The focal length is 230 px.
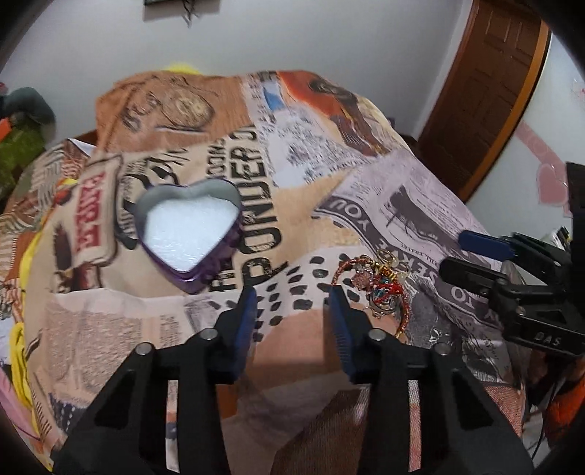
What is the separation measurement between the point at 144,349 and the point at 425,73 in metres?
2.28

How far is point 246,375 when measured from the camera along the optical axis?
11.6 cm

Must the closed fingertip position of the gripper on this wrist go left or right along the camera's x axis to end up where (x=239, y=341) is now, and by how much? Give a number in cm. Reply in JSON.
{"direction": "left", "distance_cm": 2.1}

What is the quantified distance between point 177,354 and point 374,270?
14.0 cm

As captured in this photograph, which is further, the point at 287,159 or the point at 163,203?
the point at 287,159

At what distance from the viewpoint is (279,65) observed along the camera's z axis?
3.548ft

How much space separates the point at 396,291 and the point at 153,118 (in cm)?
49.8

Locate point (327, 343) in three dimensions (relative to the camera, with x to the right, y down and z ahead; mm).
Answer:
(20, 62, 118)

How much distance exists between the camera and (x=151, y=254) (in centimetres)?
14.5

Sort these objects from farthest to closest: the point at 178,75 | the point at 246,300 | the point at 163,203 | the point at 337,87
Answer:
the point at 337,87 → the point at 178,75 → the point at 163,203 → the point at 246,300

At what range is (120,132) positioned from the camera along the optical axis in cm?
31.2

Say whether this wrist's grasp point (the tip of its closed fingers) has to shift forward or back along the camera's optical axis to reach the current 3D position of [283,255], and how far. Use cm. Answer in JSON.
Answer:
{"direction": "forward", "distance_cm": 5.3}

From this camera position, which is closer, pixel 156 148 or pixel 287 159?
pixel 287 159

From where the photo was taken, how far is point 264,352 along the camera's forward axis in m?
0.12

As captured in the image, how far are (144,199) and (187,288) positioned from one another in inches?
3.65

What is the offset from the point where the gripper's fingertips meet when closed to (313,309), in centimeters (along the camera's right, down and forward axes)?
(1.3, 1.1, 0.2)

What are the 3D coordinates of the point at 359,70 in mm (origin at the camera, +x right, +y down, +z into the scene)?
(476, -1183, 1237)

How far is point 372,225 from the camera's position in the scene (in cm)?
19.7

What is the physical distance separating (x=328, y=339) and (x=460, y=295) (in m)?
0.12

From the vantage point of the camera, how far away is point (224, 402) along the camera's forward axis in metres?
0.11

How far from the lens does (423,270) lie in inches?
6.61

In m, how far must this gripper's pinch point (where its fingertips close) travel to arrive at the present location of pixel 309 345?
0.03

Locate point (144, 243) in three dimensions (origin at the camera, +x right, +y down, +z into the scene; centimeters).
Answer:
(-11.7, 0.7, 14.9)

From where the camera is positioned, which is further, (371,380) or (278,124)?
(278,124)

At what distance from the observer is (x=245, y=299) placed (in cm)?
10.6

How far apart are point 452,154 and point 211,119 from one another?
6.400ft

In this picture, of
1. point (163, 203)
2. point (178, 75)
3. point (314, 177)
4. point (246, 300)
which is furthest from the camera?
point (178, 75)
